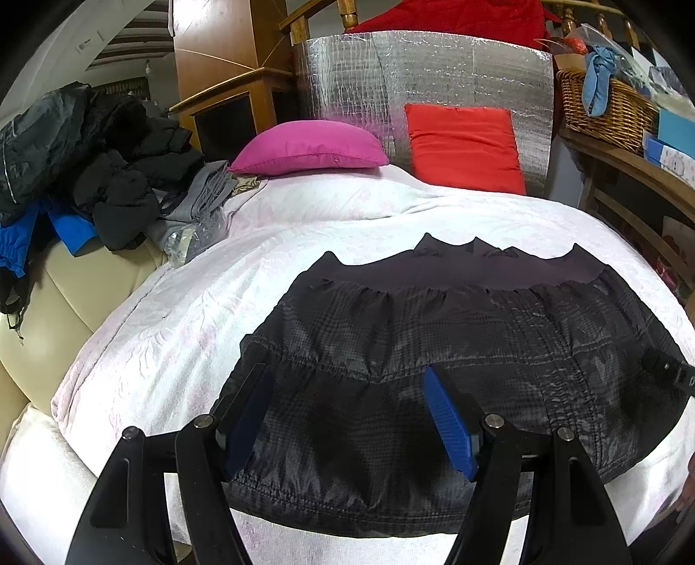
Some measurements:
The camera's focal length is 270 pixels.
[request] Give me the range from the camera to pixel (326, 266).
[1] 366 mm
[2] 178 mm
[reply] [1] 366 mm
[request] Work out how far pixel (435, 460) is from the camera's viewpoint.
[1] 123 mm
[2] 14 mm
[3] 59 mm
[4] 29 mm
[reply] [1] 123 mm
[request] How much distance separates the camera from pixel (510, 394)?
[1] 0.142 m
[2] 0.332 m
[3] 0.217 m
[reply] [1] 0.142 m
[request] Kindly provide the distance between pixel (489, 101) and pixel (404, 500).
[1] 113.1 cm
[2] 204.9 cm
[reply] [1] 113.1 cm
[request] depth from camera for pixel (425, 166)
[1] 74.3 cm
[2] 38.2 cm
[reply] [1] 74.3 cm
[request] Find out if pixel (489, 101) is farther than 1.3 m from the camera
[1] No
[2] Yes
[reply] [1] No
